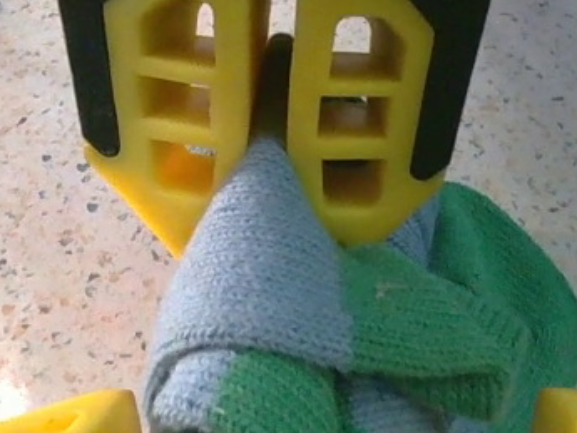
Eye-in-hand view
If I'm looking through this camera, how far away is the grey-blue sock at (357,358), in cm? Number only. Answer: 8.4
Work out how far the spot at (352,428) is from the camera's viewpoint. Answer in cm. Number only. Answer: 8.8
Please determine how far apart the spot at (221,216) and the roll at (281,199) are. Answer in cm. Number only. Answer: 0.9
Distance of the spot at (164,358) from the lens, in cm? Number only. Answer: 8.7
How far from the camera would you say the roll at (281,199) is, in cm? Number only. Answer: 9.6
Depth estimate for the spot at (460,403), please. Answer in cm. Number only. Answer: 9.0
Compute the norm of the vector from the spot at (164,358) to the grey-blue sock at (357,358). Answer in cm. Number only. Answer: 2.5
